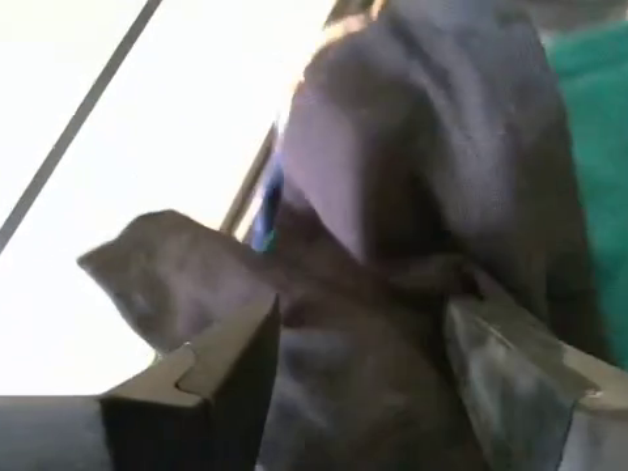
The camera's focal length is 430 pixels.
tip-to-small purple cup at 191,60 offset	Small purple cup not visible
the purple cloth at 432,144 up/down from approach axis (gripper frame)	Up by 4 cm
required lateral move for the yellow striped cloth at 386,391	Not visible
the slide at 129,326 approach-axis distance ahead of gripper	Slide not found
